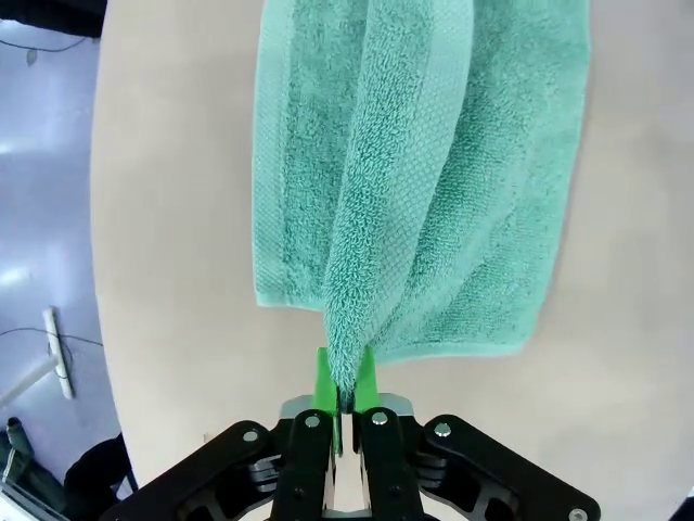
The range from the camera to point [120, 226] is 243mm.
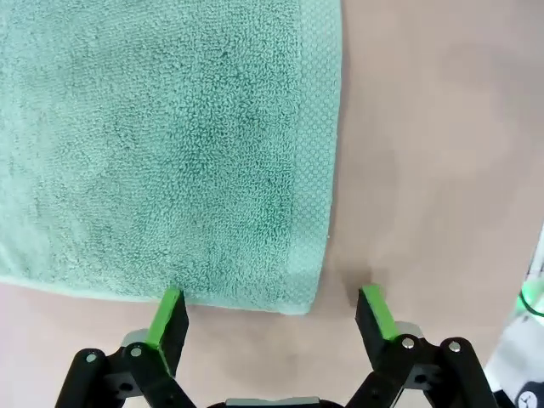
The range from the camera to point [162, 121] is 121mm.
